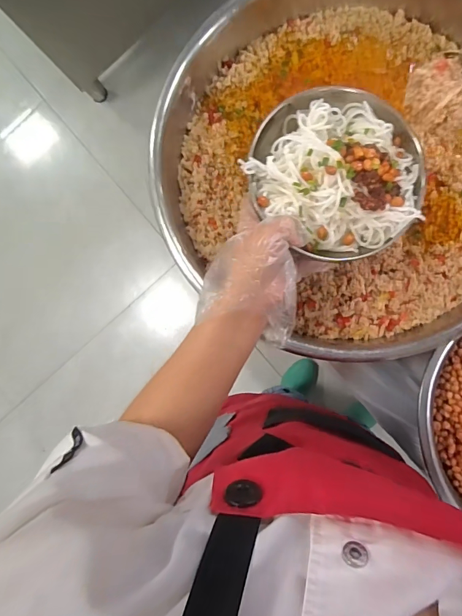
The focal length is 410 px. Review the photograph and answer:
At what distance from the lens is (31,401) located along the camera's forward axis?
136.6 centimetres

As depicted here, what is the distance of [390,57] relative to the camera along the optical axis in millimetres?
506

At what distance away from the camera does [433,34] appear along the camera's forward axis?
49.5 cm

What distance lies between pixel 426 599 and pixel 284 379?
3.725 ft

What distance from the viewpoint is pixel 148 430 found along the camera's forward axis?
347mm

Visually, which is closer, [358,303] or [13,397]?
[358,303]

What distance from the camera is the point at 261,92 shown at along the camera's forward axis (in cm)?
53.6

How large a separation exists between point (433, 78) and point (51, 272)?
57.59 inches

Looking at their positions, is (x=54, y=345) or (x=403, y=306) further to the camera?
(x=54, y=345)

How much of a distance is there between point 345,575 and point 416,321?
324mm

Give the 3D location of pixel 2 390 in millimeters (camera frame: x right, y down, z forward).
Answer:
(-824, 297, 1550)

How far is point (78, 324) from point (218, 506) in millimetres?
1396

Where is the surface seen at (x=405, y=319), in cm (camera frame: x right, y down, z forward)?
(20.6, 1.2, 47.2)

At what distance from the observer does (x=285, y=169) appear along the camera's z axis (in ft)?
1.281

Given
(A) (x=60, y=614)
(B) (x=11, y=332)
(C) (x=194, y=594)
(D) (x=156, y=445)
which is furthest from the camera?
(B) (x=11, y=332)

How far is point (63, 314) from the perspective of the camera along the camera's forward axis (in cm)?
153.1

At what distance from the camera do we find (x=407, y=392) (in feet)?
1.923

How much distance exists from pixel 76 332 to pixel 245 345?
129.4 cm

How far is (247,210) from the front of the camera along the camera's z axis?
404 mm

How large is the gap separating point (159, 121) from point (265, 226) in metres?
0.233

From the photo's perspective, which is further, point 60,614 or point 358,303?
point 358,303

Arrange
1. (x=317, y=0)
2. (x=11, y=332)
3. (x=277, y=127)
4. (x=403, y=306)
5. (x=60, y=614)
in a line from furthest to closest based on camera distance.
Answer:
(x=11, y=332), (x=317, y=0), (x=403, y=306), (x=277, y=127), (x=60, y=614)

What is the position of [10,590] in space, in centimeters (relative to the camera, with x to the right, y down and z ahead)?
(-9.4, 12.0, 18.5)
